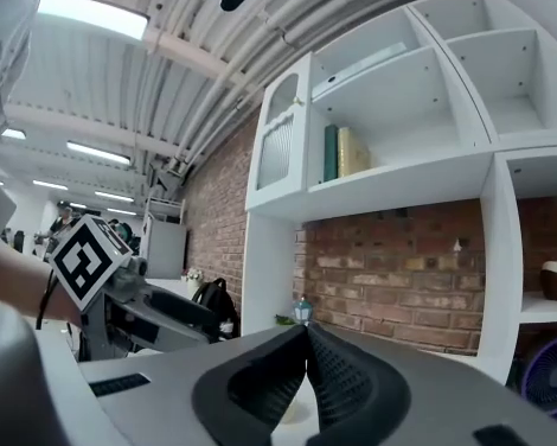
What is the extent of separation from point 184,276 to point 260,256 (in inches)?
83.03

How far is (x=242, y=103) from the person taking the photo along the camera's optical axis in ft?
5.46

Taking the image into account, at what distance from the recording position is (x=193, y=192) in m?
2.99

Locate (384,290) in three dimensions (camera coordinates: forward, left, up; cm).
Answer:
(53.9, -37.3, -23.8)

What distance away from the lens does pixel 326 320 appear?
0.70 m

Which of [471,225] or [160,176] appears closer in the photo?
[471,225]

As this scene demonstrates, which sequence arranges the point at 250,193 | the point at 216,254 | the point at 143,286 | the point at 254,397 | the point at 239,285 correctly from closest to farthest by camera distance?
1. the point at 254,397
2. the point at 143,286
3. the point at 250,193
4. the point at 239,285
5. the point at 216,254

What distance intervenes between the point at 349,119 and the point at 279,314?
0.83 meters

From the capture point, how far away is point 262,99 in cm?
161.1

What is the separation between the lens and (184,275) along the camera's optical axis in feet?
8.03

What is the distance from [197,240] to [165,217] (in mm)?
1021

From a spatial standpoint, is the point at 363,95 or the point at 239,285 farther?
the point at 239,285

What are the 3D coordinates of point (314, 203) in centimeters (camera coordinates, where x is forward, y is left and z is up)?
(55.3, -11.3, 6.2)

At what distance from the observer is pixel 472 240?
35.0 cm

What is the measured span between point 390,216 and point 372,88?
43.6 cm

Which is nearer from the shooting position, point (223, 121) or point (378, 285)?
point (378, 285)

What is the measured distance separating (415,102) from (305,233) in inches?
28.12

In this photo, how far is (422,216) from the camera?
0.48 meters

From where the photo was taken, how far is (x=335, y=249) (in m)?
0.73

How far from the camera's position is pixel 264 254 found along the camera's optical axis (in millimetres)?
720

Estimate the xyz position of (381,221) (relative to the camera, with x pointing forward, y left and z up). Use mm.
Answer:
(600, -381, 11)

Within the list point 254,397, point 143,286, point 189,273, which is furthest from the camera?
point 189,273

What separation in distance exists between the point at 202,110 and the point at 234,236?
1.44m
